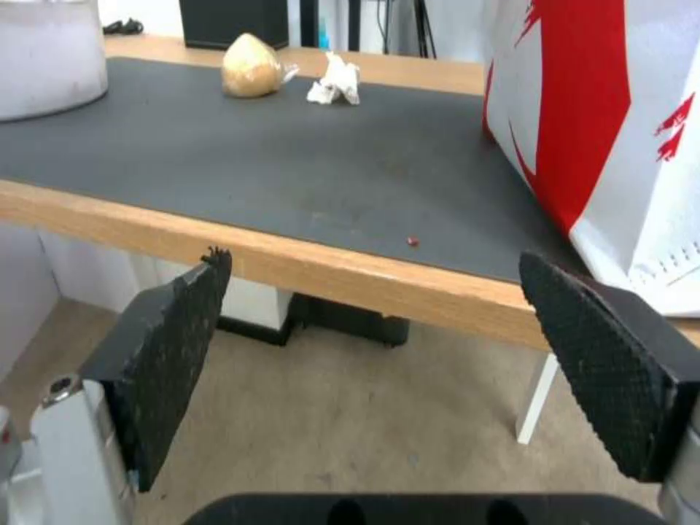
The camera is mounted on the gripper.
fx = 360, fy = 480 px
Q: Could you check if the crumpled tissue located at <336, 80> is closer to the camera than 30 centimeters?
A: No.
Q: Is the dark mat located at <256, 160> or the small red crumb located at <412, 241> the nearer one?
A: small red crumb
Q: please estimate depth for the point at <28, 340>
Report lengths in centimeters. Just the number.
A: 126.3
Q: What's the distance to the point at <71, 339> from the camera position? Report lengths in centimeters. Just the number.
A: 129.5
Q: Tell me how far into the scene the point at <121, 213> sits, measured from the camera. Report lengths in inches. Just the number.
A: 11.1
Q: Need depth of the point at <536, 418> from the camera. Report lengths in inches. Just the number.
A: 43.2
